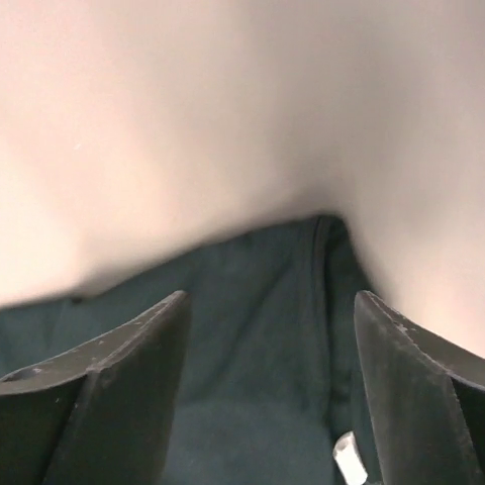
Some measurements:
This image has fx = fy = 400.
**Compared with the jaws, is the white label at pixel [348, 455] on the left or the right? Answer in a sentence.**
It's right for the white label at pixel [348, 455].

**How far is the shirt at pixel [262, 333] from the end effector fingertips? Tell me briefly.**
Estimated at 5.7cm.

